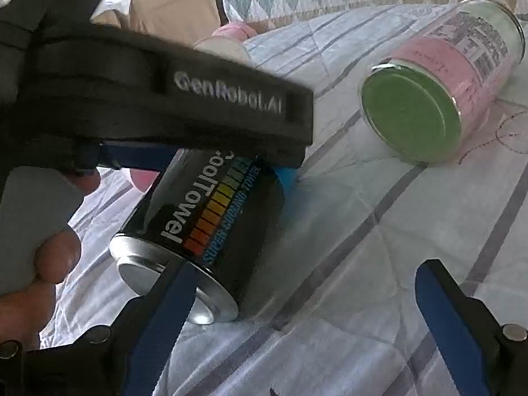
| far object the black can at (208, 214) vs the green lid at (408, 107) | the green lid |
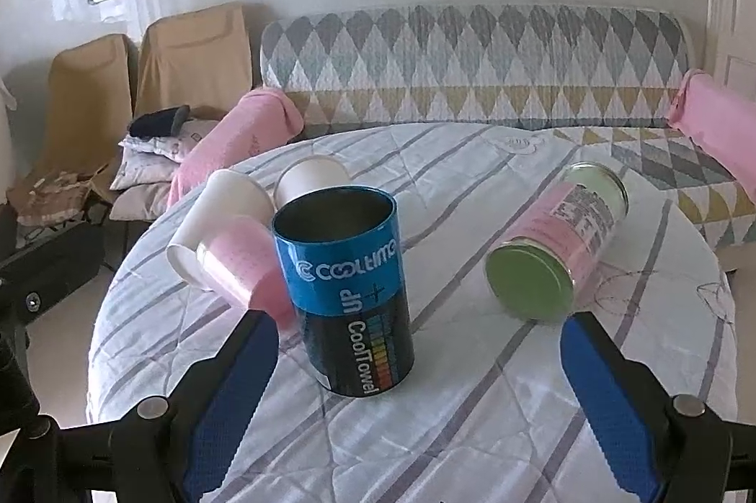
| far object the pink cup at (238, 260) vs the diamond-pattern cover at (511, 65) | the diamond-pattern cover |
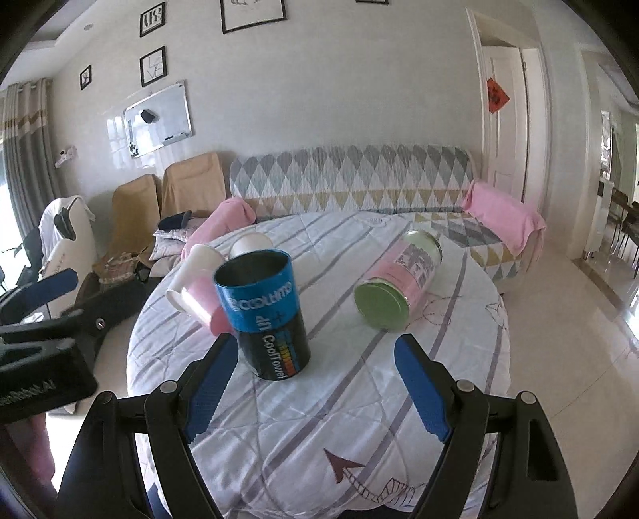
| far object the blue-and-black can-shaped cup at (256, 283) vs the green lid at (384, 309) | the green lid |
